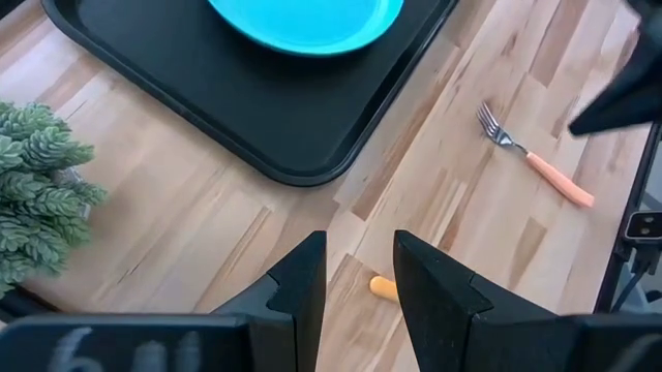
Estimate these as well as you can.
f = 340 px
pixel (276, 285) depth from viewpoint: 68 millimetres
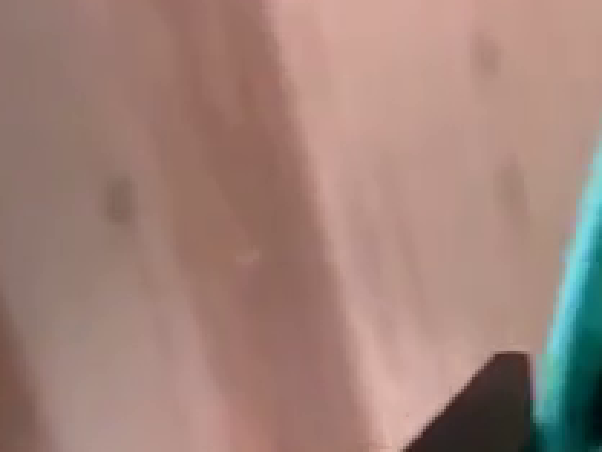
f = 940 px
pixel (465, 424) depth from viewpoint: 82 millimetres
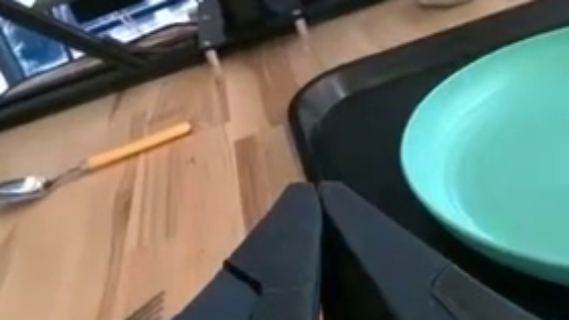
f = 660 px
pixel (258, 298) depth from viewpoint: 68 millimetres
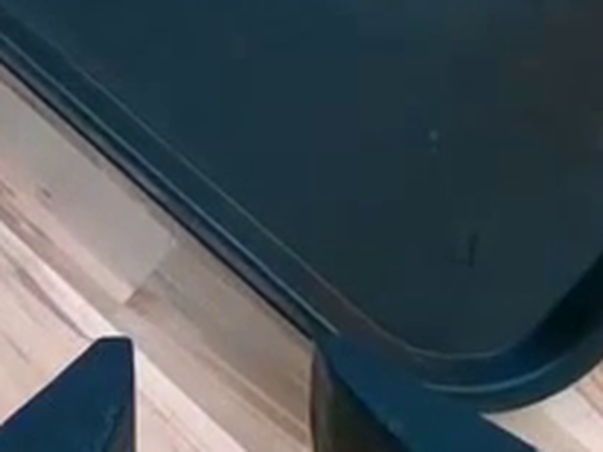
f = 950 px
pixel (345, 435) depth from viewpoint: 95 millimetres
